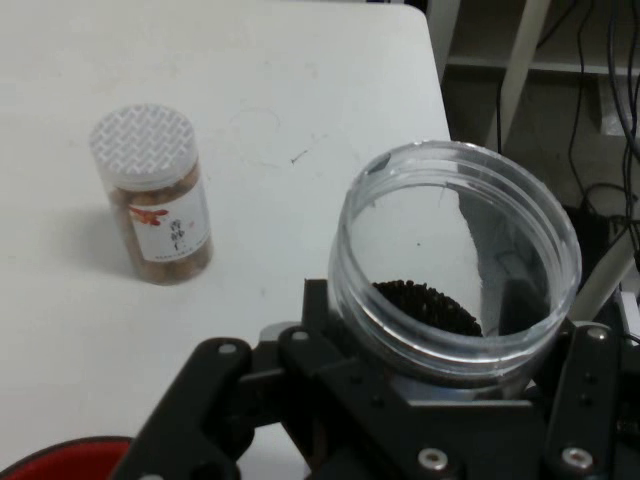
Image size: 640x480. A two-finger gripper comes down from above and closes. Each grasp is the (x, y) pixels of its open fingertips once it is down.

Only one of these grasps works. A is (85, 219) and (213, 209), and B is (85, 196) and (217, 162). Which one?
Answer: B

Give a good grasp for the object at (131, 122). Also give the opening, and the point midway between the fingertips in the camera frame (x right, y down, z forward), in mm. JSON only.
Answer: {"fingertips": [[84, 185], [214, 159]], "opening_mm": 85, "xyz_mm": [-112, -45, 403]}

